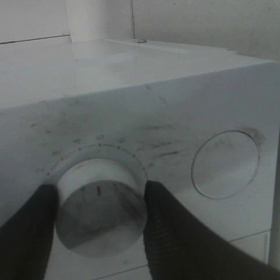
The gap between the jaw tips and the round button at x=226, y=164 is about 6.4cm.
